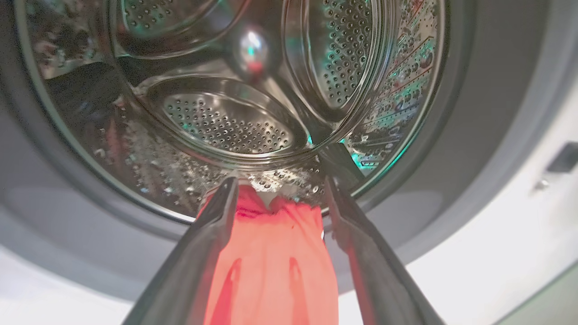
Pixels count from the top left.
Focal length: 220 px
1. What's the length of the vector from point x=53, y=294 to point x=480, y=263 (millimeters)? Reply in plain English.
The distance of point x=53, y=294 from point x=480, y=263 is about 333 millimetres.
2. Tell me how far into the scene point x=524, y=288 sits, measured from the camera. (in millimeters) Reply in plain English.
The z-distance from the camera to point x=524, y=288 is 178 millimetres.
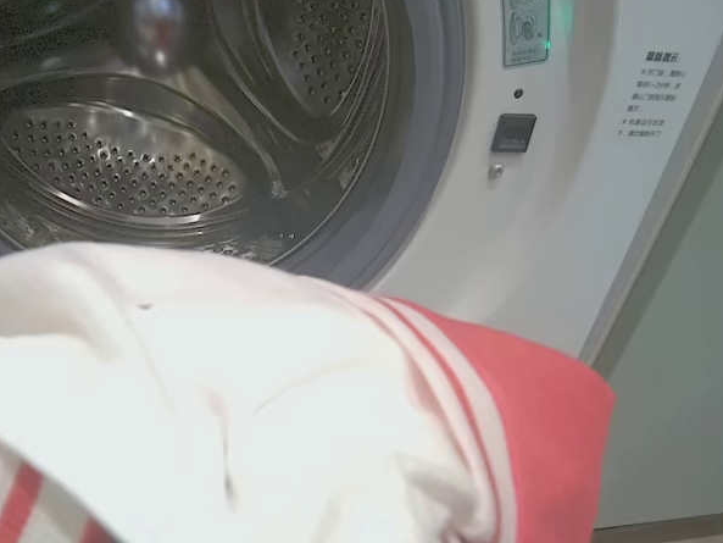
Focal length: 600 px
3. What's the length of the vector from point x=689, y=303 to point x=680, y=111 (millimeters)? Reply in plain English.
The distance of point x=689, y=303 from point x=680, y=111 is about 162 millimetres.
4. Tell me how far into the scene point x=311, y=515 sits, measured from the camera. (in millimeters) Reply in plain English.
The z-distance from the camera to point x=311, y=515 is 68 millimetres.
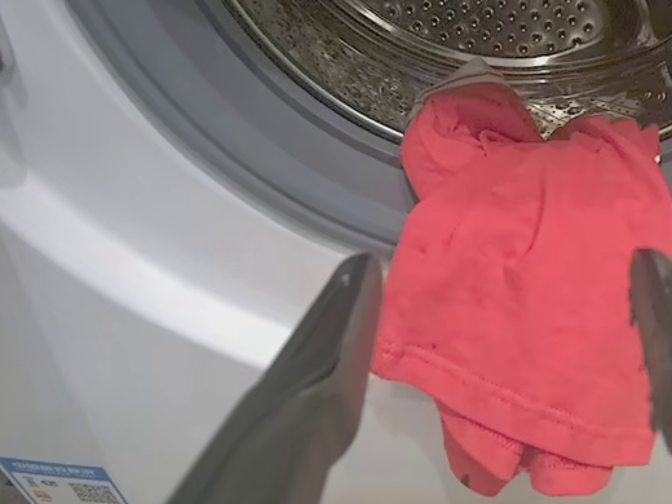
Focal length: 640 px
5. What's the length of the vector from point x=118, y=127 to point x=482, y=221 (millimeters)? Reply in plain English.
The distance of point x=118, y=127 from point x=482, y=221 is about 149 millimetres.
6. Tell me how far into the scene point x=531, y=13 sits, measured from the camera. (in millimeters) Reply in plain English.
The z-distance from the camera to point x=531, y=13 is 545 millimetres.
